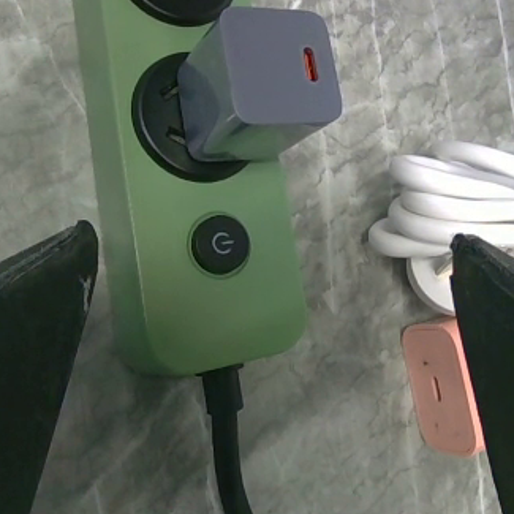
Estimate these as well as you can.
Scanning the photo from top to bottom, which of the grey charger or the green power strip would you reach last?
the green power strip
If this image loads line by line from the top down, which of the green power strip or the grey charger appears on screen first?
the grey charger
